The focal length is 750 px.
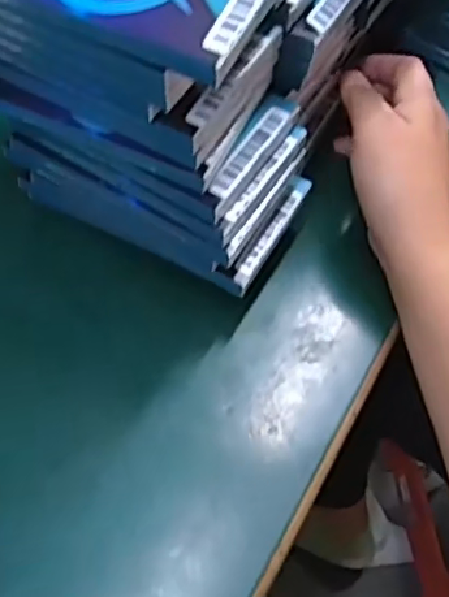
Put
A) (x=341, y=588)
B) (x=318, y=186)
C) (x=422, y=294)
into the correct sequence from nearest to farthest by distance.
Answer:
(x=422, y=294), (x=318, y=186), (x=341, y=588)

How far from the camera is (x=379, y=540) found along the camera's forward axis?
104.6cm

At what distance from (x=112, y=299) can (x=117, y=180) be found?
7.5 centimetres

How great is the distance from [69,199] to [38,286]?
0.05 m

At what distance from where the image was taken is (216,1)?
261 mm

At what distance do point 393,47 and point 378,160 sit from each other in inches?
6.62

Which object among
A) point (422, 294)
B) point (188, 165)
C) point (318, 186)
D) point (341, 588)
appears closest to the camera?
point (188, 165)

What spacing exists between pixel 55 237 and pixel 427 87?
0.735 ft

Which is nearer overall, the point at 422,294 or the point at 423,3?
the point at 422,294

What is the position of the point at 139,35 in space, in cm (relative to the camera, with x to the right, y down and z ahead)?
(-3.1, -9.5, 26.1)

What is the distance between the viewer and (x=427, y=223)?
1.227 feet

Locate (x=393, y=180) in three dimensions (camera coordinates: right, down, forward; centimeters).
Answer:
(8.6, -6.1, 37.6)

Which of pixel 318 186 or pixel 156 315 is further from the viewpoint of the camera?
pixel 318 186

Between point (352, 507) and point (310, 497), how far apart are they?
0.65 m

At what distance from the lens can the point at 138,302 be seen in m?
0.40

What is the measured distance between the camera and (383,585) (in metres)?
1.05

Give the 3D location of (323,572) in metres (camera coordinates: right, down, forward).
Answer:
(0.129, 0.355, 1.025)

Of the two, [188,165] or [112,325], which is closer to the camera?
[188,165]

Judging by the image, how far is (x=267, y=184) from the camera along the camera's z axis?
360 mm

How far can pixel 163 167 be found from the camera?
33.2 cm

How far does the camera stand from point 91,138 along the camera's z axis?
33.8cm

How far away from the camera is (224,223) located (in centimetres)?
34.3

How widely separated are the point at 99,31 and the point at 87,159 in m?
0.10
